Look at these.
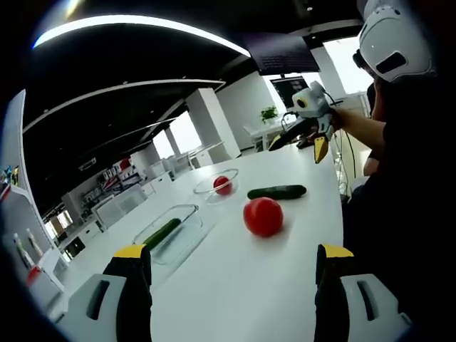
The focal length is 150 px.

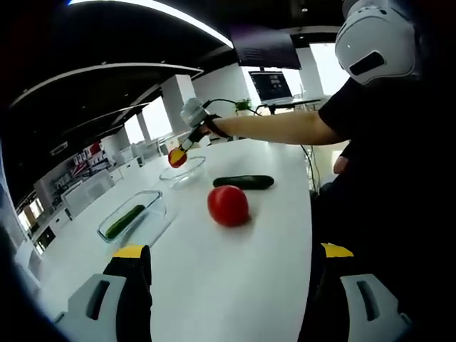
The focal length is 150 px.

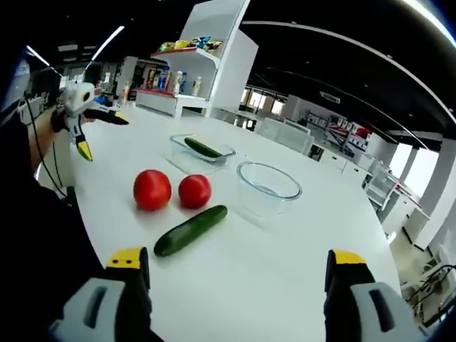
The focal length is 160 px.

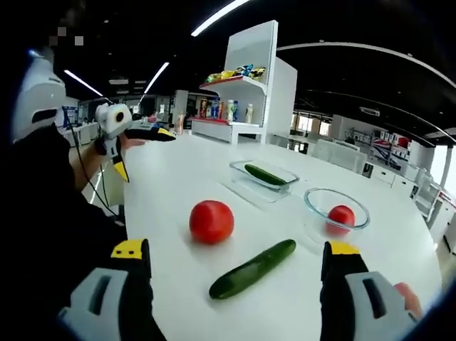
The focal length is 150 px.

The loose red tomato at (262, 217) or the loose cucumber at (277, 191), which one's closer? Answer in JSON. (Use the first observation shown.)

{"result": "loose red tomato"}

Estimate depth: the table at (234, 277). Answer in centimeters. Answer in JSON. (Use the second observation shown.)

{"result_cm": 16.4}

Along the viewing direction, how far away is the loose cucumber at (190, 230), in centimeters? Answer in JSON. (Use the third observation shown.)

{"result_cm": 22.3}

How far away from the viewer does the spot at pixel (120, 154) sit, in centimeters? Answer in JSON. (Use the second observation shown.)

{"result_cm": 201.7}

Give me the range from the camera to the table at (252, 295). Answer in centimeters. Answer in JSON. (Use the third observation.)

{"result_cm": 16.8}

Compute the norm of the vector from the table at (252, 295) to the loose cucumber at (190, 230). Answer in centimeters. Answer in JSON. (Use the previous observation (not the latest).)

{"result_cm": 13.3}

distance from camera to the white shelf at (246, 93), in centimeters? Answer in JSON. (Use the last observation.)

{"result_cm": 128.1}

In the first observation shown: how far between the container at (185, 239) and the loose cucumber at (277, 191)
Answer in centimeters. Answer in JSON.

{"result_cm": 26.6}

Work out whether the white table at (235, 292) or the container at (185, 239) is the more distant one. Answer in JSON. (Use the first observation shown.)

{"result": "container"}

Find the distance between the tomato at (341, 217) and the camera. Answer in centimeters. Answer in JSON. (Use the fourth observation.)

{"result_cm": 24.5}

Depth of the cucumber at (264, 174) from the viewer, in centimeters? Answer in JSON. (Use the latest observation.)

{"result_cm": 46.8}

